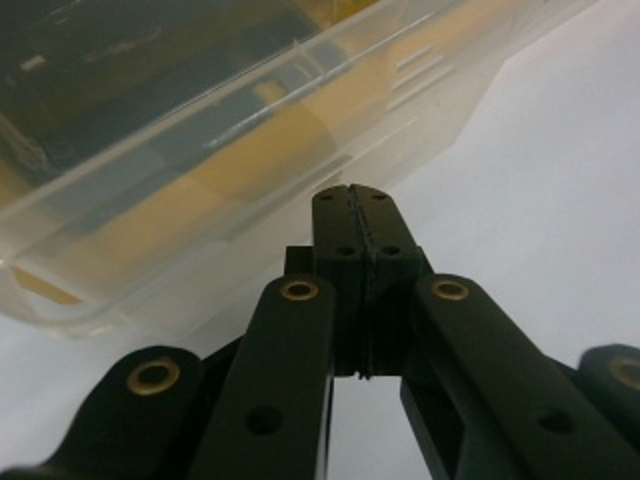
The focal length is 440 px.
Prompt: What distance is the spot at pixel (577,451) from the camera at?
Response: 1.9 inches.

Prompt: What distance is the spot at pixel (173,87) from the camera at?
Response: 7.3 inches.

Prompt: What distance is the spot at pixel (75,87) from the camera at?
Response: 7.2 inches.

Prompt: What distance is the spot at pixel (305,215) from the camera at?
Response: 6.6 inches.

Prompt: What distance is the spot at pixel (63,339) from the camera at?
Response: 5.7 inches.

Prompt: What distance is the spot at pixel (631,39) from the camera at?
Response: 8.2 inches.

